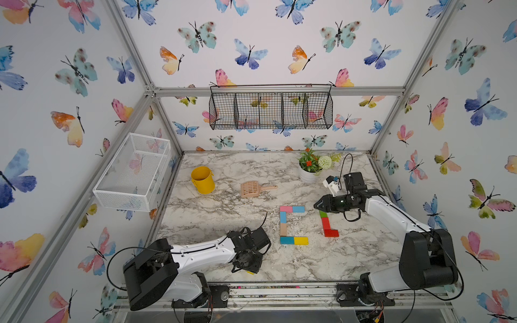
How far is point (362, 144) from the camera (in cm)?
123.7
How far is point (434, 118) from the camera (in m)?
0.81
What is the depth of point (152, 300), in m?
0.44
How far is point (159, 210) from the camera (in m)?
1.04
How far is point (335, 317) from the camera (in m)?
0.72
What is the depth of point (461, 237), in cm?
69.7
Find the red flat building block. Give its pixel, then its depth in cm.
(326, 224), 93.7 cm
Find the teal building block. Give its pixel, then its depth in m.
(286, 240), 0.890 m
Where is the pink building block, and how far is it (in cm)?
(283, 209), 98.2 cm
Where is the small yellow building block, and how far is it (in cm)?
(298, 241), 88.5 cm
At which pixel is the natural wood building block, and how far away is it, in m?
(283, 227), 0.925 m
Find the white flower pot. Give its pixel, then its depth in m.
(306, 176), 1.042 m
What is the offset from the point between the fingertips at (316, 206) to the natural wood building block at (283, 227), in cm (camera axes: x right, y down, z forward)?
-13.8, 10.4, 5.2
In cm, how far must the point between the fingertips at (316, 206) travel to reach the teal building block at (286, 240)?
19.8
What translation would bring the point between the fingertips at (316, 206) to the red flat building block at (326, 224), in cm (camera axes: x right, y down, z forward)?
5.9, 9.2, 6.4
